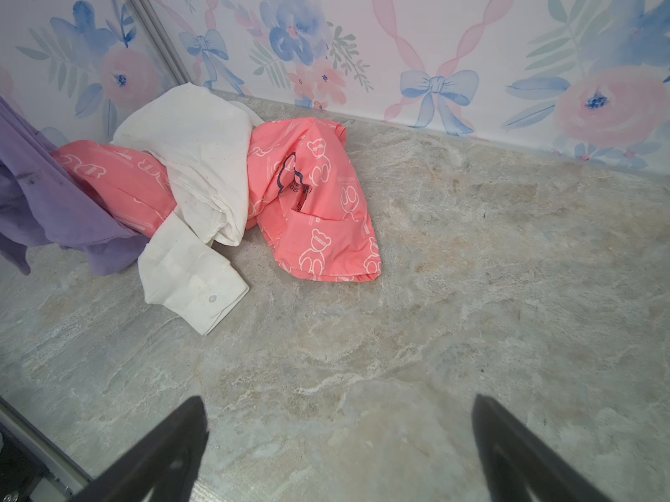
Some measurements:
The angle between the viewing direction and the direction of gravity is 31°.
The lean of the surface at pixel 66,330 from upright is 90°.
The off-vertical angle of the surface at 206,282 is 51°.
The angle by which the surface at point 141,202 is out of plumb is 42°.
